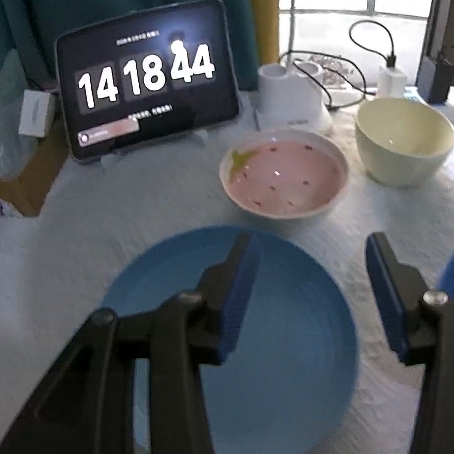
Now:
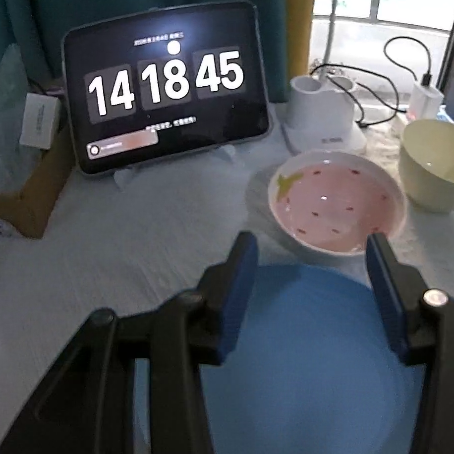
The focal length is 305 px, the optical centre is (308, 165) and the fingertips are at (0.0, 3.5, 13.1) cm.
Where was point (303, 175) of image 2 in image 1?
[258, 152]
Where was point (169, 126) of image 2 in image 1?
[148, 114]
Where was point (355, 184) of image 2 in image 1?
[308, 159]
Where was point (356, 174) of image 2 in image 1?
[309, 150]
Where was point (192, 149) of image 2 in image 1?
[169, 135]
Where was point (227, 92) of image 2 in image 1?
[199, 82]
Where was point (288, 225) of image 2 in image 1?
[243, 197]
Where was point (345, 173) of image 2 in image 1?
[299, 149]
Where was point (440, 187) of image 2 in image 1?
[396, 161]
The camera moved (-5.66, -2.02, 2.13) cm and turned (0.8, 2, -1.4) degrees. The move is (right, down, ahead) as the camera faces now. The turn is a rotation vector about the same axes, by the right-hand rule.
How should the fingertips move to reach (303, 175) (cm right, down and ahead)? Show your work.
Match in image 1: (258, 152)
Lens distortion: small
Corrected for the turn = (258, 152) rotated by (-0.8, -2, 1.4) degrees = (247, 155)
Parallax in x = 247 − 303 = -56 px
Pixels from centre = 247 − 308 = -61 px
Depth = (focal length × move right − pixels from centre × move ahead) / parallax = (305 × (-5.66) − (-61) × 2.13) / (-56) = (-1726.3 − (-129.93)) / (-56) = -1596.37 / (-56) = 28.5 cm
Right of the camera = (x − centre x) × depth / focal length = (303 − 308) × 28.5 / 305 = -0.5 cm
Down from the camera = (y − centre y) × depth / focal length = (175 − 165) × 28.5 / 305 = 0.9 cm
From the fingertips = (right, down, depth) − fingertips = (-0.5, 0.9, 28.5) − (0.0, 3.5, 13.1) = (-0.5, -2.6, 15.4) cm
Is that point where the fingertips would close? no
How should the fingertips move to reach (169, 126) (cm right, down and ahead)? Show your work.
Match in image 1: (148, 114)
Lens distortion: too large to triangulate
Depth ≈ 32.3 cm
Right of the camera ≈ -16.0 cm
Down from the camera ≈ -4.5 cm
From the fingertips = (right, down, depth) − fingertips = (-16.0, -4.5, 32.3) − (0.0, 3.5, 13.1) = (-16.0, -8.0, 19.2) cm
Is that point where the fingertips would close? no
